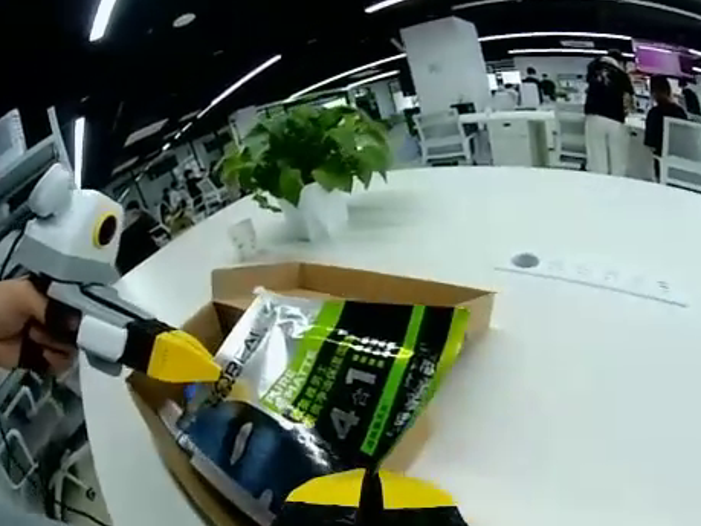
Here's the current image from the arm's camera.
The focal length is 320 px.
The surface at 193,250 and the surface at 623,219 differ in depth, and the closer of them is the surface at 623,219.
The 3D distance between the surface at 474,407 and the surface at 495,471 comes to 6.6 cm.
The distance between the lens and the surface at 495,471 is 18.4 cm.
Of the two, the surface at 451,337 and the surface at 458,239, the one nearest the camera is the surface at 451,337.
